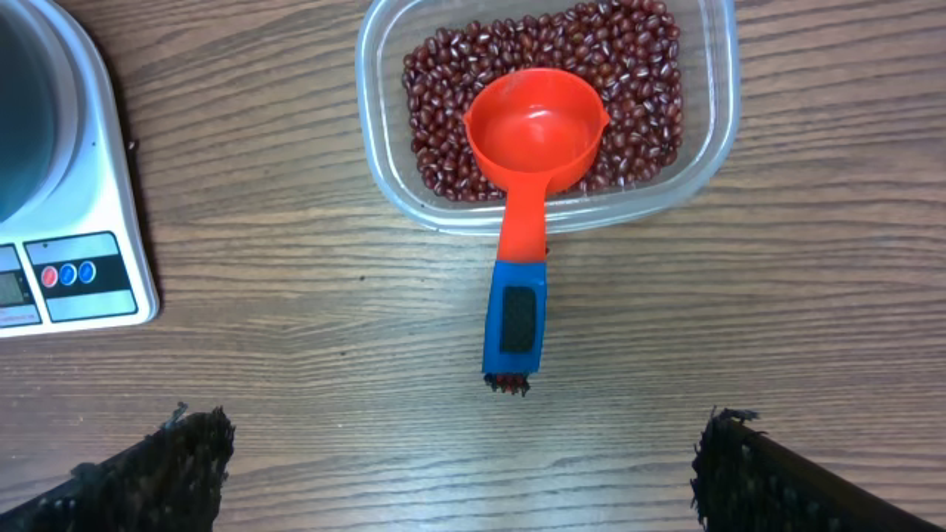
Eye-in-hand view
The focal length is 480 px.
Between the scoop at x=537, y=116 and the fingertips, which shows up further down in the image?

In the image, the fingertips appear further down.

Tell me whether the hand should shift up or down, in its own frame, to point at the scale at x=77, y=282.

The gripper should go down.

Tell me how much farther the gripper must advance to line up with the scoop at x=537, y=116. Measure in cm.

Around 18.3 centimetres to go.

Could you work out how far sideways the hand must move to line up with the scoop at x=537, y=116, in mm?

Looks like 34 millimetres right.

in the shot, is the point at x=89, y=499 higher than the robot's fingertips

No.

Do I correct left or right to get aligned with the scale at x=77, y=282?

For the scale at x=77, y=282, it's left.

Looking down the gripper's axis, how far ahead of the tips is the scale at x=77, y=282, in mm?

203 millimetres from the fingertips.

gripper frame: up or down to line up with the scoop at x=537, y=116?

Move up.

